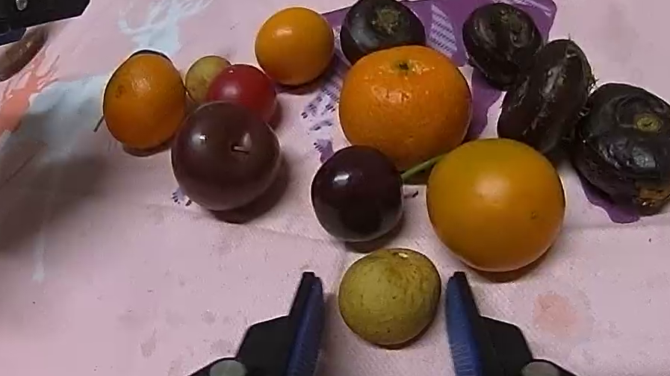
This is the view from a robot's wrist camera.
<question>If air were blown at the dark plum from the outside inward toward the photo's middle, which way would the dark plum be pushed, right or left?</question>
<answer>right</answer>
<question>If the image were displayed upside down on a monitor, which of the small yellowish-tan round fruit at column 388, row 297 or the dark plum would a viewer see further down the screen?</question>
<answer>the dark plum</answer>
<question>If the dark plum and the large mandarin at column 405, row 106 traded places, would the dark plum end up to the left or right of the large mandarin at column 405, row 106?</question>
<answer>right</answer>
<question>Calling sorted(objects, key=lambda o: o.y) on pixel coordinates with y pointing down, which is last, the dark plum or the small yellowish-tan round fruit at column 388, row 297?</question>
<answer>the small yellowish-tan round fruit</answer>
